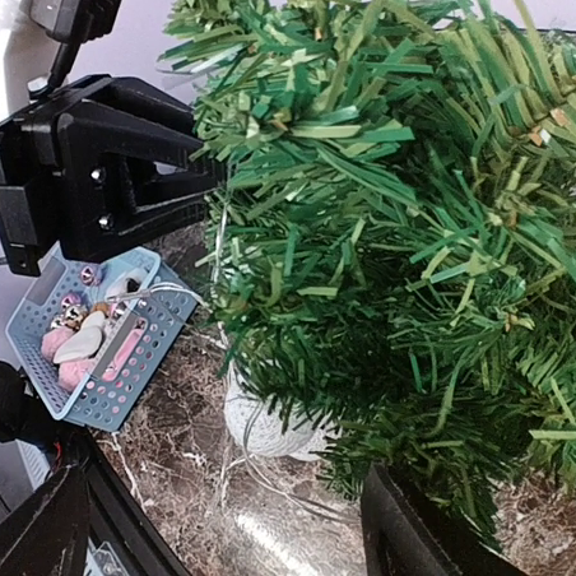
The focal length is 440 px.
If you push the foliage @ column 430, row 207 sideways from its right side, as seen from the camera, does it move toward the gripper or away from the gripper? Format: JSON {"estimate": "toward the gripper"}
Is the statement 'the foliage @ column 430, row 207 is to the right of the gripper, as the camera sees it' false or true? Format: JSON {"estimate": "true"}
